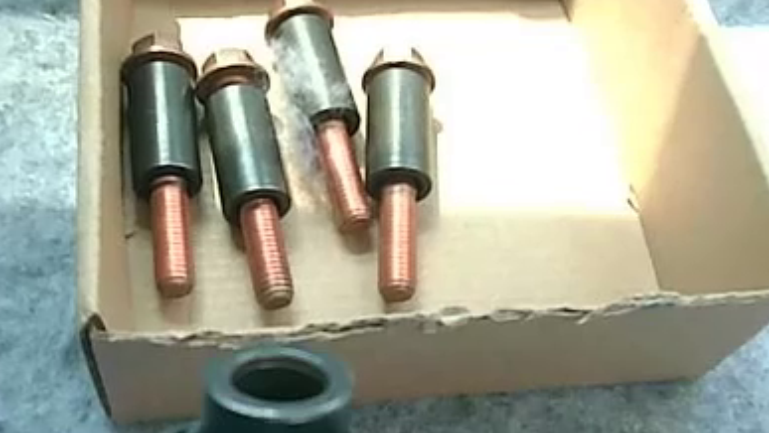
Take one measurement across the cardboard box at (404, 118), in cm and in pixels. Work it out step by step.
True span ≈ 15.2 cm
Edges: (78, 118), (750, 118)
Span in pixels = 750 - 78 = 672 px
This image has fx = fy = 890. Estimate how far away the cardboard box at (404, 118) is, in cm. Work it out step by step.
Depth = focal length * true span / span in pixels = 890 * 15.2 / 672 = 20.1 cm
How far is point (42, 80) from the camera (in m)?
0.257
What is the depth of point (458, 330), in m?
0.181
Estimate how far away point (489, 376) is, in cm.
21.0
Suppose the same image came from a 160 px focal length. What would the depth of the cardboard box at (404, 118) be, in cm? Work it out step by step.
Depth = focal length * true span / span in pixels = 160 * 15.2 / 672 = 3.6 cm
